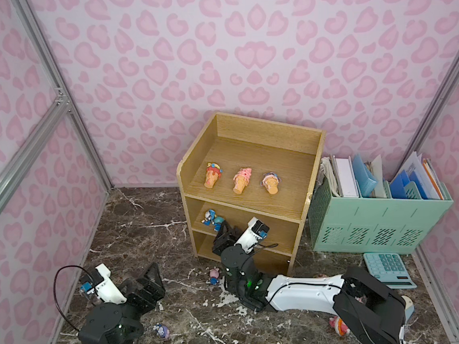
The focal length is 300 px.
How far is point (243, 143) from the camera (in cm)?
90.2
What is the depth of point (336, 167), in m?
0.904
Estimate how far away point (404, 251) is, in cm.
98.8
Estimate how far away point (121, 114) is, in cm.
103.4
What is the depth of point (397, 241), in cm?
96.3
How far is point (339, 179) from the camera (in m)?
0.876
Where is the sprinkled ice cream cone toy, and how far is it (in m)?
(214, 172), 0.772 m
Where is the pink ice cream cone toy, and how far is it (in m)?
(240, 180), 0.757 m
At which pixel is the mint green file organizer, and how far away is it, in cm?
(338, 224), 90.9 cm
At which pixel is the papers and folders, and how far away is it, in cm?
(351, 176), 88.1 cm
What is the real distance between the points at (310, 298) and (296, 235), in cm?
20.4
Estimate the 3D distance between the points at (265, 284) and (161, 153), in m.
0.714
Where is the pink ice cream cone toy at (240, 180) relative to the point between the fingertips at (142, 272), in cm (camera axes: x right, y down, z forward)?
23.1, -22.4, 5.0
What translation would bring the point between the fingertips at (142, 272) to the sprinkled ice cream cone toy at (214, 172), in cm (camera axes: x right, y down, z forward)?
16.3, -24.5, 6.6
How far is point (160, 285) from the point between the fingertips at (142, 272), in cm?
9.0
